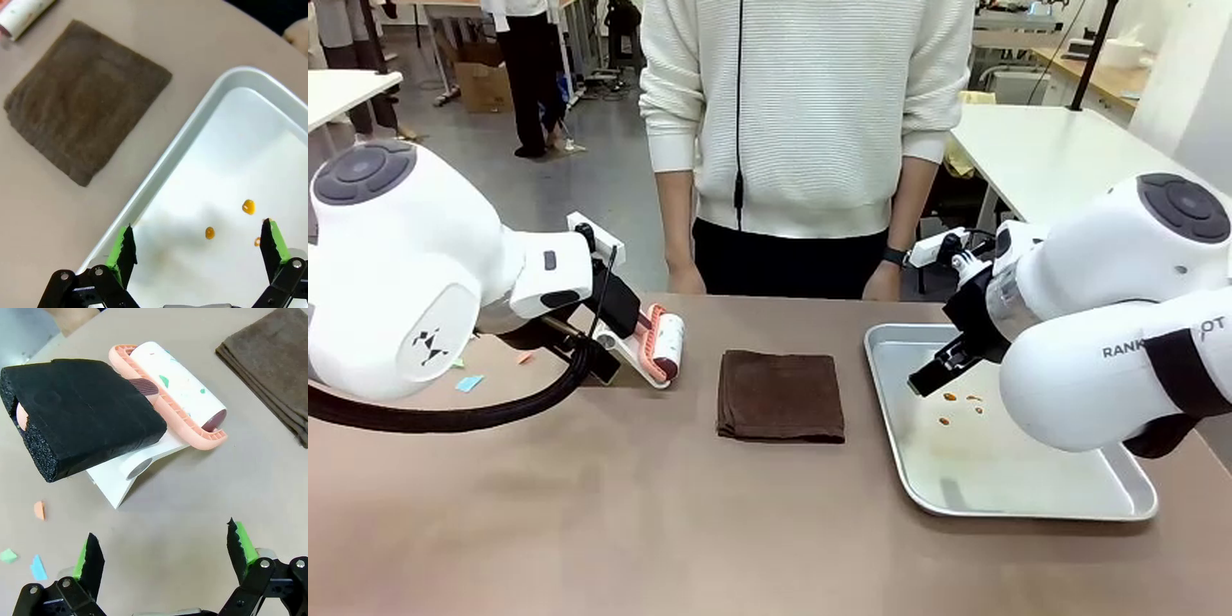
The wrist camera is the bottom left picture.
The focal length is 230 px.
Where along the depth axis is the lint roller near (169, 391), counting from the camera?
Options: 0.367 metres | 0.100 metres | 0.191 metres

0.191 metres

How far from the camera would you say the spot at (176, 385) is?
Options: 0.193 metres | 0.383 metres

0.193 metres

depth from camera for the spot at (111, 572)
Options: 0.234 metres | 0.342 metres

0.234 metres

